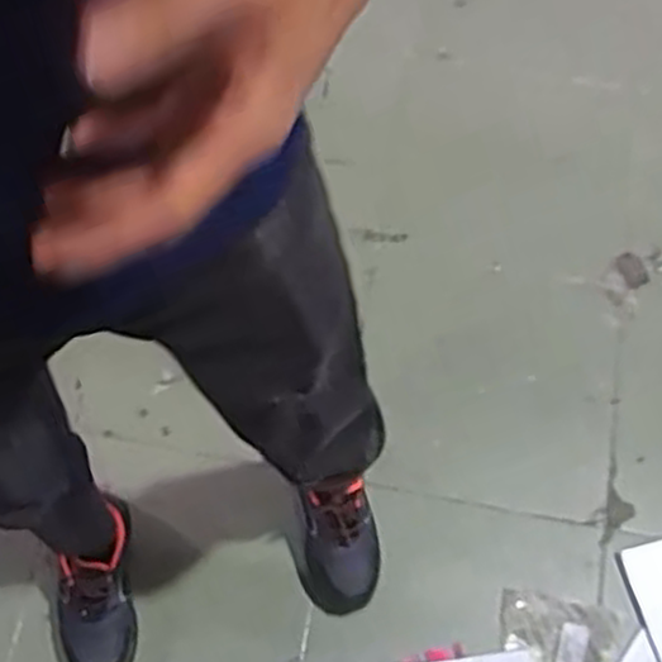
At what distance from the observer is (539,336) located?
140.3cm

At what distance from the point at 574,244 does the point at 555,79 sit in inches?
12.47

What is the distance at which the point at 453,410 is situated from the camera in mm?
1340

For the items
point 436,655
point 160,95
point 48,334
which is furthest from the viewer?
point 436,655

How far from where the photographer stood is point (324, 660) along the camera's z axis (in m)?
1.151

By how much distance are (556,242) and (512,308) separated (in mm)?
148

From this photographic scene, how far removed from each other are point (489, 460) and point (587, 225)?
441 millimetres

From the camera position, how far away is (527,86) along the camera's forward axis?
164.2 centimetres

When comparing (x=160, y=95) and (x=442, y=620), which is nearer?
(x=160, y=95)

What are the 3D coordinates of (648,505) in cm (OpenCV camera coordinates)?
(43.9, 24.5, 127.4)

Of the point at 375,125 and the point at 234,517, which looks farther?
the point at 375,125

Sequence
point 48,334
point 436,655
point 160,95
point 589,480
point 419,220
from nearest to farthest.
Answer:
point 160,95, point 48,334, point 436,655, point 589,480, point 419,220

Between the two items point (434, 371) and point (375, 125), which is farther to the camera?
point (375, 125)

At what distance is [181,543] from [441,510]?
36.6cm

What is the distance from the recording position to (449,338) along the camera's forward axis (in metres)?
1.401

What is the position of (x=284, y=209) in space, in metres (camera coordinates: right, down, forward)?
(-0.030, -0.073, 0.590)

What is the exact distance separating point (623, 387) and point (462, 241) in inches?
13.43

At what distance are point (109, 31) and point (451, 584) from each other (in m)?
1.050

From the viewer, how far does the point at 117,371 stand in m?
1.336

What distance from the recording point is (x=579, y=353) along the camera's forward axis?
4.536ft

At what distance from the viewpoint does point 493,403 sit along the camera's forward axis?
1352mm

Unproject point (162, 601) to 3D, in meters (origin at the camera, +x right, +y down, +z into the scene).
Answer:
(-0.231, 0.371, 1.203)

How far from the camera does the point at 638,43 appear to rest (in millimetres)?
1662
